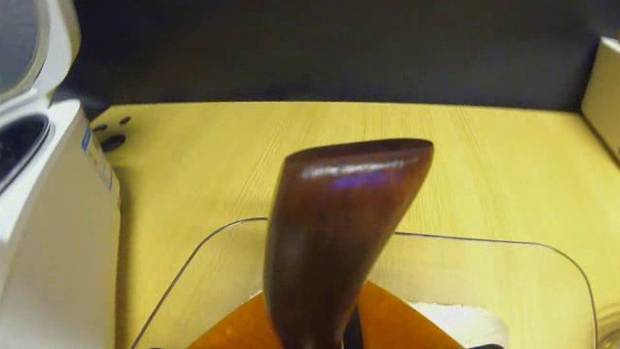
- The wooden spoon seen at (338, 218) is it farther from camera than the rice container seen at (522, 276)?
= no
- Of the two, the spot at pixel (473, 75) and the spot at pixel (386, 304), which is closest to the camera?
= spot at pixel (386, 304)
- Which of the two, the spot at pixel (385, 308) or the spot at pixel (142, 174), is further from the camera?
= spot at pixel (142, 174)
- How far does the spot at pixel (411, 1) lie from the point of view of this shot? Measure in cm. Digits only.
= 28.4
